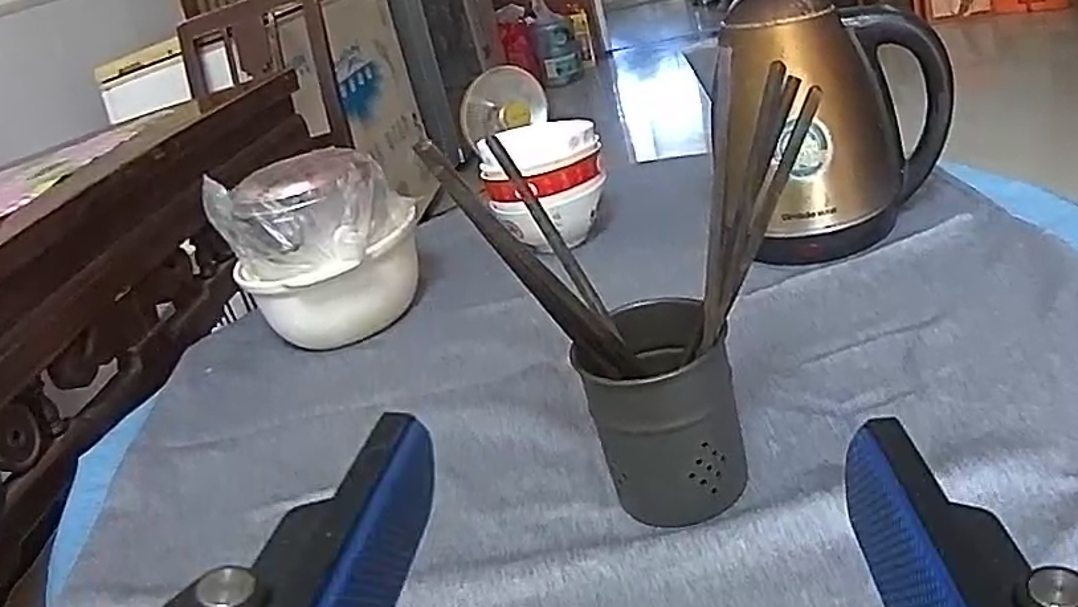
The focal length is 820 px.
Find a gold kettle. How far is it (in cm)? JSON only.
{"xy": [849, 182], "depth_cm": 63.3}
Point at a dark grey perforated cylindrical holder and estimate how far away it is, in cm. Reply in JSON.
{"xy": [672, 434], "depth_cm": 38.7}
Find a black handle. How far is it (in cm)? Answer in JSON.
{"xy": [878, 27], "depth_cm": 63.3}
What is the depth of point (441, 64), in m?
3.136
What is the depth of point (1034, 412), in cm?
41.9
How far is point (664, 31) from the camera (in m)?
4.949
